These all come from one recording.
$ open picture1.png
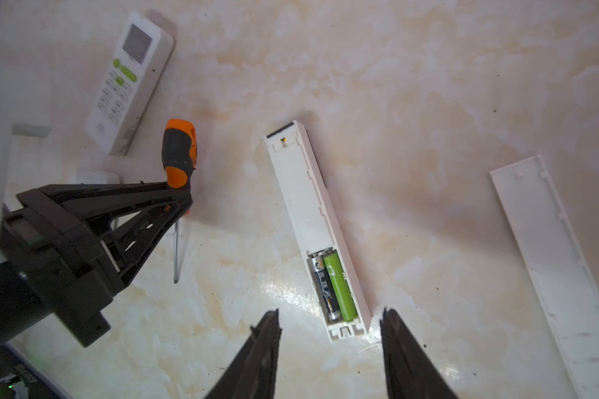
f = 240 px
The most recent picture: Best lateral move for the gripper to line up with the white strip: right.
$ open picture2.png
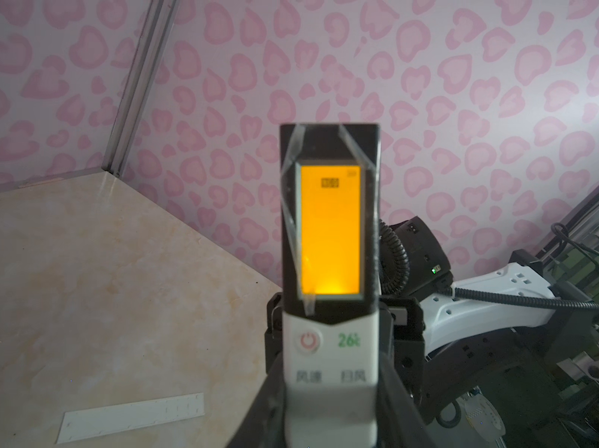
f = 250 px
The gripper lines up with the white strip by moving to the left.
